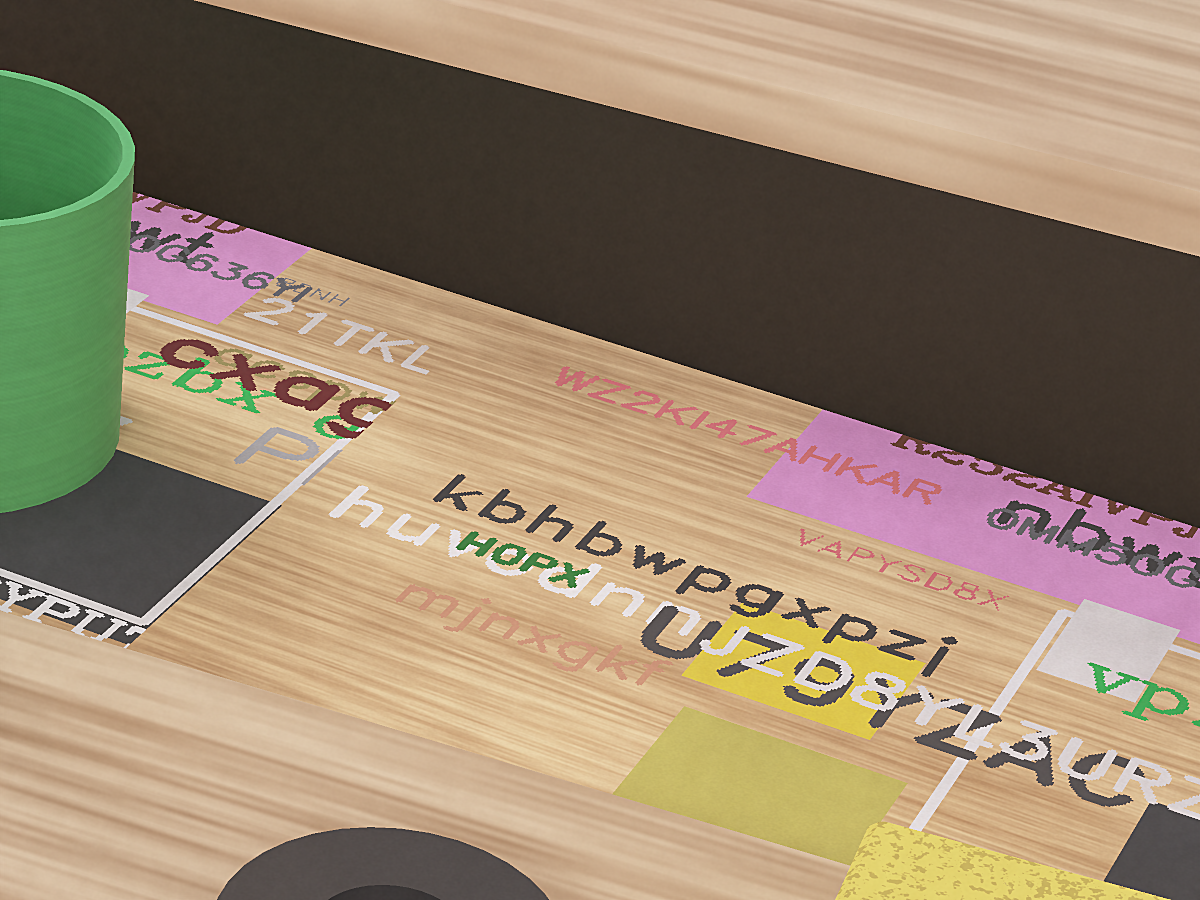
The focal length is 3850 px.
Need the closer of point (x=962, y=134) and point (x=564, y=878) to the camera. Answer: point (x=962, y=134)
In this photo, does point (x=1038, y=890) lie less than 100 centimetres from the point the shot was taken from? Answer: Yes
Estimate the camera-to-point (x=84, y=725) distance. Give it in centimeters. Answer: 85.6
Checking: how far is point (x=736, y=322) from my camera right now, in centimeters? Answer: 103.7
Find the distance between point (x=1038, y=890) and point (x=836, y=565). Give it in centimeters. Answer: 19.7
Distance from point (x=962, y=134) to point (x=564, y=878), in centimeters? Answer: 29.9
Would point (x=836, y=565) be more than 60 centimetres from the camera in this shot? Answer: Yes
